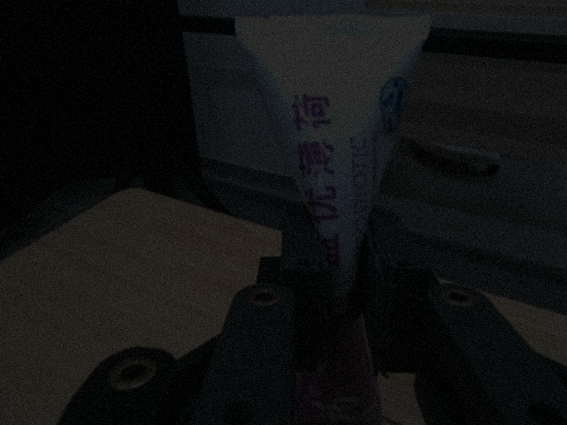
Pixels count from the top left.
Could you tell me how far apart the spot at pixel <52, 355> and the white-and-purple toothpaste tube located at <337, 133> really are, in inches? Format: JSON {"estimate_in": 13.5}
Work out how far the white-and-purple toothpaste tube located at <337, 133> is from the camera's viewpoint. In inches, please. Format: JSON {"estimate_in": 3.1}
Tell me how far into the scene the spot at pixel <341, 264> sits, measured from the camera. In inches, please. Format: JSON {"estimate_in": 3.5}
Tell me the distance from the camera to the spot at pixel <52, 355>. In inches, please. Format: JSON {"estimate_in": 12.7}
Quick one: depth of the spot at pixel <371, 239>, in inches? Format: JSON {"estimate_in": 3.5}
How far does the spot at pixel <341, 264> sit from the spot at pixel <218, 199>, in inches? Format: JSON {"estimate_in": 63.8}
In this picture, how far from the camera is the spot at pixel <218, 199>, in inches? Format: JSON {"estimate_in": 66.2}
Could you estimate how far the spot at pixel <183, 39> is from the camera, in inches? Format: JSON {"estimate_in": 60.3}
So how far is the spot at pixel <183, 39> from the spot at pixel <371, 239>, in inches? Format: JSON {"estimate_in": 64.9}
